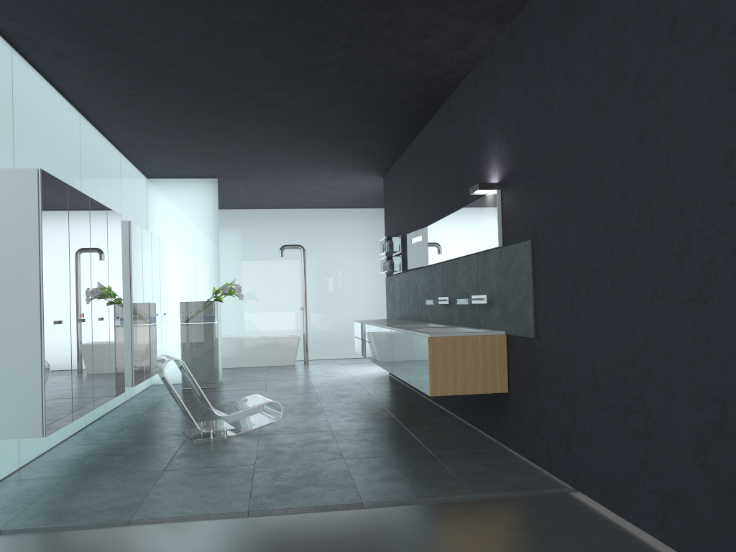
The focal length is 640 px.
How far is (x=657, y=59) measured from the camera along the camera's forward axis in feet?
11.3

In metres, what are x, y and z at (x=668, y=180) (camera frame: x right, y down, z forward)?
(1.60, -0.58, 3.39)

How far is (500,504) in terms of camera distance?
4.34m

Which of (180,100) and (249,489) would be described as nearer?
(249,489)

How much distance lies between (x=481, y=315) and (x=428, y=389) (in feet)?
3.78

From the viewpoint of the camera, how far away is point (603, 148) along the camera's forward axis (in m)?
4.05

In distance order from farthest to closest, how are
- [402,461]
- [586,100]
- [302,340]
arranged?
1. [302,340]
2. [402,461]
3. [586,100]

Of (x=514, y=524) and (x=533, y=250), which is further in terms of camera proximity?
(x=533, y=250)

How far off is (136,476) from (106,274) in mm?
2780

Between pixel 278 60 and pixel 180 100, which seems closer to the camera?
pixel 278 60

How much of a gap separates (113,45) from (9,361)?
2933mm

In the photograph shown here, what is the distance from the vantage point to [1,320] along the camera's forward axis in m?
5.20

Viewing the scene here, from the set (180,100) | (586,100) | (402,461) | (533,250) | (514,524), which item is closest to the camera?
(514,524)

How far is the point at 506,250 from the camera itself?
18.9 feet

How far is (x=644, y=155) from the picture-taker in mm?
3603

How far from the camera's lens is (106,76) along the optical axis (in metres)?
6.55

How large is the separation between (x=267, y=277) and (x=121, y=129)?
751 centimetres

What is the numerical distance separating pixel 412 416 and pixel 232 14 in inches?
189

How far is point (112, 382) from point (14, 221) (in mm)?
2676

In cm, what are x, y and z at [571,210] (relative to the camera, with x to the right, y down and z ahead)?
(144, -56, 450)

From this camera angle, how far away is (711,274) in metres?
3.08

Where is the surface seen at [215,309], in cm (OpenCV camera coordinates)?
(-265, 34, 1106)

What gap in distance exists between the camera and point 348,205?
15605 millimetres
